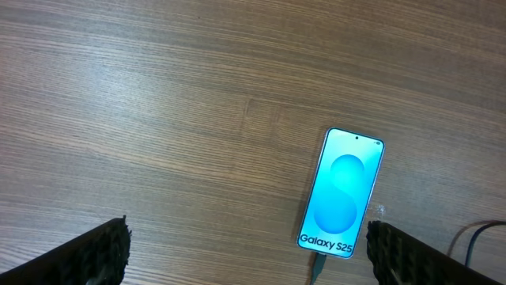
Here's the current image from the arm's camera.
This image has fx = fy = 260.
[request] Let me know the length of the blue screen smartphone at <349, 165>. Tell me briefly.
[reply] Estimated 146 millimetres.
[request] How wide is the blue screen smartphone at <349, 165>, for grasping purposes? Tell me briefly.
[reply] Somewhere near 70 millimetres.
